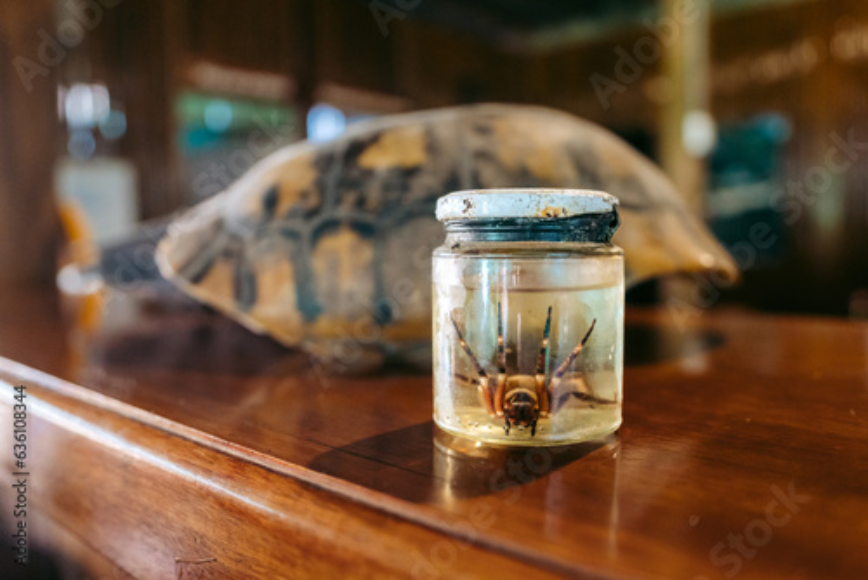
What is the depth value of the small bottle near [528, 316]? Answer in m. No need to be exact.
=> Approximately 0.32 m.
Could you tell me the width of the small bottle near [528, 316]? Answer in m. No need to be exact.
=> Approximately 0.07 m.
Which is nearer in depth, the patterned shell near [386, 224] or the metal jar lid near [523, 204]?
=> The metal jar lid.
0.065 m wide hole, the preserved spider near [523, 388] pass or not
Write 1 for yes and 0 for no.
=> 1
